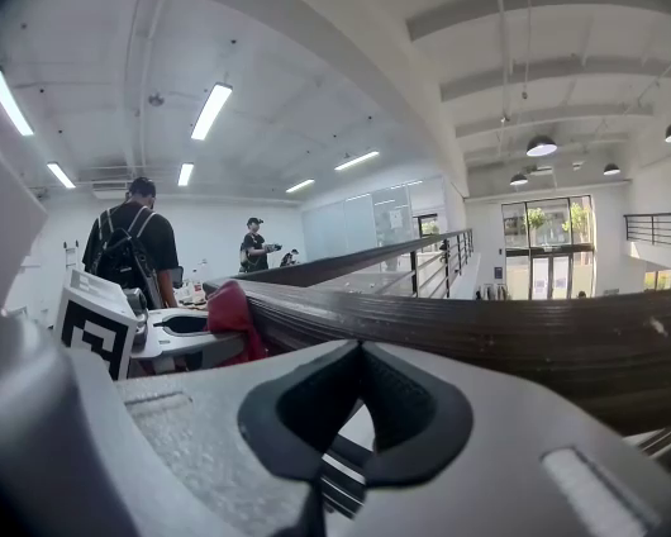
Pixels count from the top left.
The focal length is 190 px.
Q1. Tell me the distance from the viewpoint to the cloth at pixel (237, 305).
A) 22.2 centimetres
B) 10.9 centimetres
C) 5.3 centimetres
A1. A)

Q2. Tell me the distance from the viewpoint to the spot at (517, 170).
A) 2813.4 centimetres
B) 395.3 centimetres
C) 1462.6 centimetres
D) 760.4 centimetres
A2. B)

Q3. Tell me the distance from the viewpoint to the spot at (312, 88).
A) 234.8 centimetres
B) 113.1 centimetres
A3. A)

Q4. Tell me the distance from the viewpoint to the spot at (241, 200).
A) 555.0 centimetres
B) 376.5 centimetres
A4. A)

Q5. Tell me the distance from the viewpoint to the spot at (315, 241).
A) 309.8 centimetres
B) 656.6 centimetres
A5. B)

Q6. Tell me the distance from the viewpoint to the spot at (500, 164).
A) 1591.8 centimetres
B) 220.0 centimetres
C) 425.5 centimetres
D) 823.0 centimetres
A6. C)

